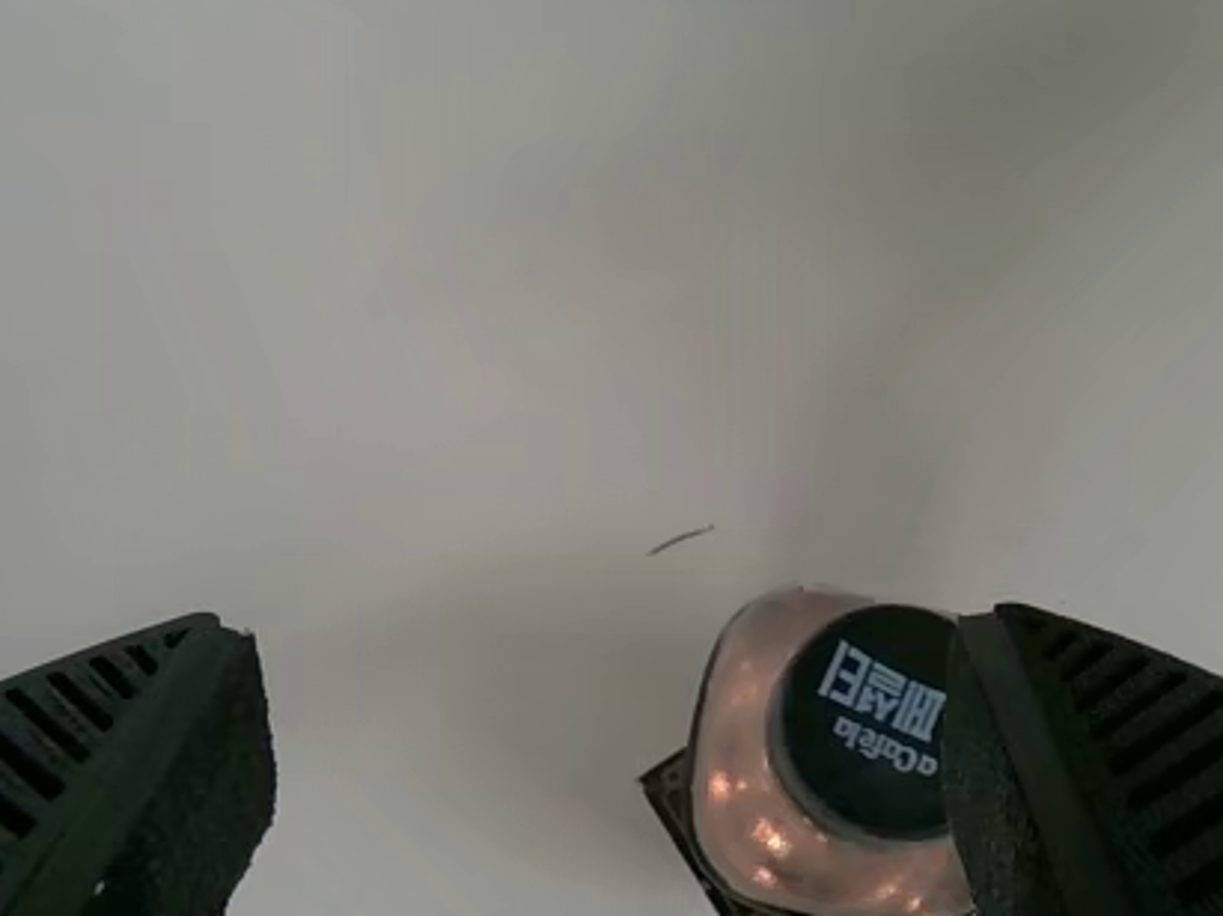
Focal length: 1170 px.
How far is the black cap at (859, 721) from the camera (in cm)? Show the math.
Actual span ≈ 3.6 cm
Edge pixels: (857, 827), (863, 607)
Span in the image = sqrt((863 - 857)^2 + (827 - 607)^2) = 220 px
Depth = focal length * actual span / span in the image = 1170 * 3.6 / 220 = 19.1 cm
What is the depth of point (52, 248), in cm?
39.9
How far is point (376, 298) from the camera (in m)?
0.394
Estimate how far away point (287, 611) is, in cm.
36.3
